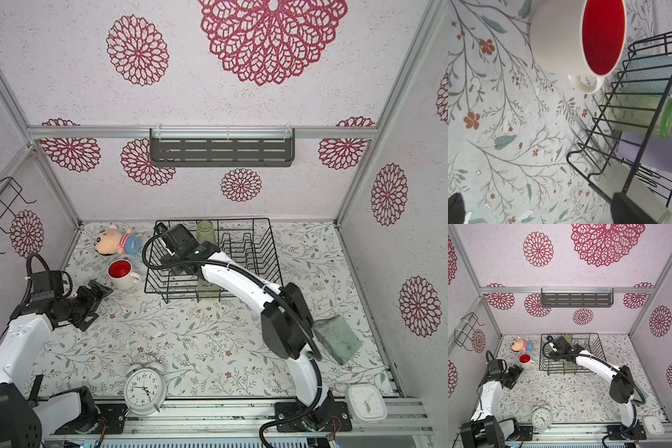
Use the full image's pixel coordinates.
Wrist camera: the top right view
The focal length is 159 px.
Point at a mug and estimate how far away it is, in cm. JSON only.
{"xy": [559, 36], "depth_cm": 15.6}
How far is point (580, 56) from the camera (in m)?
0.147
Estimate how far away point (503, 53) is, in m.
0.182
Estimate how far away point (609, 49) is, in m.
0.193
